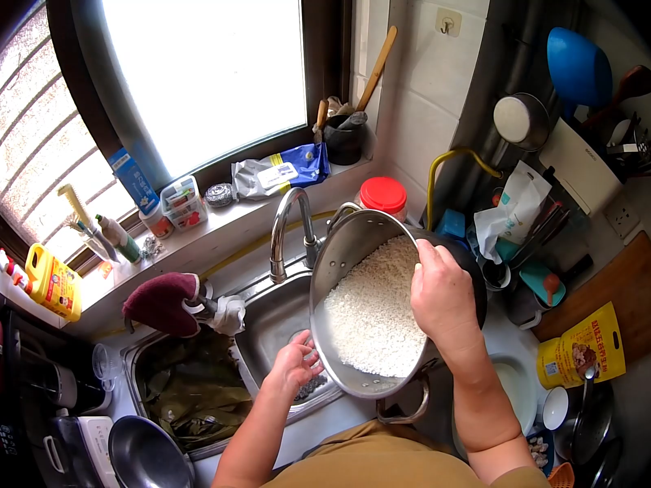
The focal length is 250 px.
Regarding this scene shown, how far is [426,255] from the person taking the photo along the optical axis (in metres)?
0.265

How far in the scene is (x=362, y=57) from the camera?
56.6 cm

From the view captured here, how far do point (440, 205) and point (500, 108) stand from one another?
0.380 m

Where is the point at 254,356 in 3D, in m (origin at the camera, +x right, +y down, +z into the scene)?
(-0.207, 0.324, 0.651)

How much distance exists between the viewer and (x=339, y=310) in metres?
0.535

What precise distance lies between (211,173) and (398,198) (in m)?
0.476

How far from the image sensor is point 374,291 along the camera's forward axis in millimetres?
533

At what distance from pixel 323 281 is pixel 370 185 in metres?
0.258

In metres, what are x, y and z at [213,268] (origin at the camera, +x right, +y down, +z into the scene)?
(-0.298, 0.064, 0.619)

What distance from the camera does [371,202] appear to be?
58.2 cm

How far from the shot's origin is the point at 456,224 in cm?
61.1

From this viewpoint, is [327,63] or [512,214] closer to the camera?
[512,214]

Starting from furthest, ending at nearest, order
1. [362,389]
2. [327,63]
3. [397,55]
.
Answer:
[327,63]
[397,55]
[362,389]

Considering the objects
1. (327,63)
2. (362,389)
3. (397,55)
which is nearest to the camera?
(362,389)

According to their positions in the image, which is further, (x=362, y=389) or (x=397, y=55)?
(x=397, y=55)

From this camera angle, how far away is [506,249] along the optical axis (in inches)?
19.77

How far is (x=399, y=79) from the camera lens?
0.485m

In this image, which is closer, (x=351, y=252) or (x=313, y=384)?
(x=351, y=252)

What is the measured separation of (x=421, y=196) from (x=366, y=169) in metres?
0.185

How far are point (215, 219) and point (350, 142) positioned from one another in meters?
0.401

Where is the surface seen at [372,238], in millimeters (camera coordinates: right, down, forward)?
(101, -12, 536)

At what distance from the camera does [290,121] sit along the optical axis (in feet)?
2.063

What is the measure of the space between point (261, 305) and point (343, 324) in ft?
0.956
